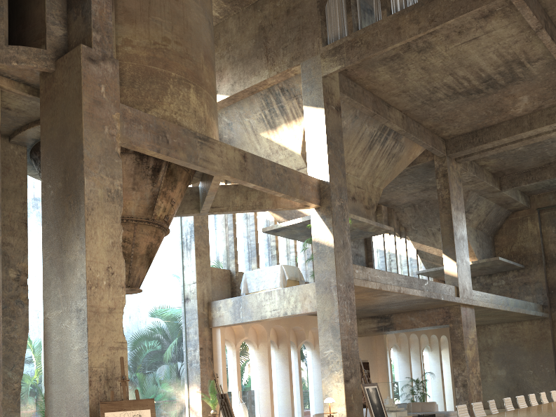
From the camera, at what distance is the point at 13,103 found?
10.6 metres

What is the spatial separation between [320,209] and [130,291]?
482 cm

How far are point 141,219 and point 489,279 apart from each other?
68.1 ft

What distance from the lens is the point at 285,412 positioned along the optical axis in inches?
720

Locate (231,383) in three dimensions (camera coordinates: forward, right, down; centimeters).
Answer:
(5285, -412, 1536)

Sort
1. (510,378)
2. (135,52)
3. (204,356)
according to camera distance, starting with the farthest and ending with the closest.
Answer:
(510,378) > (204,356) > (135,52)

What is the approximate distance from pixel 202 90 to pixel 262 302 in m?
5.72

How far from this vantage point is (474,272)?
1081 inches

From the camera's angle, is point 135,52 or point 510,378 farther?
point 510,378

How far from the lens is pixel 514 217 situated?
1107 inches

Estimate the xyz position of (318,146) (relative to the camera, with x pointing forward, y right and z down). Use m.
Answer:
(14.94, 0.96, -1.44)

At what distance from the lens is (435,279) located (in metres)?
28.9

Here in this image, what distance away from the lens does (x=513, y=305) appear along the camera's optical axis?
928 inches

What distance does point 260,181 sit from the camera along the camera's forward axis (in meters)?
13.0

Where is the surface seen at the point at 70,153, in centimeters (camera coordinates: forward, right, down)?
(888, -288, -75)

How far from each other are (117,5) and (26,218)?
4.14 m

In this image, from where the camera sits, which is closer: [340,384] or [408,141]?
[340,384]

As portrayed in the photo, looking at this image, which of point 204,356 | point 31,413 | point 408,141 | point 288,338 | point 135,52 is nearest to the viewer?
point 135,52

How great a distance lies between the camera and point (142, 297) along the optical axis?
59.0 meters

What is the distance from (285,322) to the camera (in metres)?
18.8

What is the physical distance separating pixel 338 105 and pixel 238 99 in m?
3.18

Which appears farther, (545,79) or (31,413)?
(31,413)

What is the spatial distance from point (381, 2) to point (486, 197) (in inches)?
532
